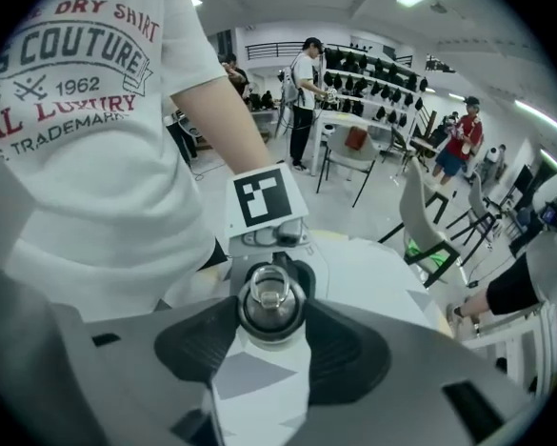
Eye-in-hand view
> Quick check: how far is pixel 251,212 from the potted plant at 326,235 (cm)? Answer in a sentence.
I'd need a view that shows the potted plant, and this one doesn't.
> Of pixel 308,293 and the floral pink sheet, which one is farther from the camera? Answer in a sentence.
There isn't a floral pink sheet in this view.
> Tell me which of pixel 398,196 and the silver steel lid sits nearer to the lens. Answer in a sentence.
The closer one is the silver steel lid.
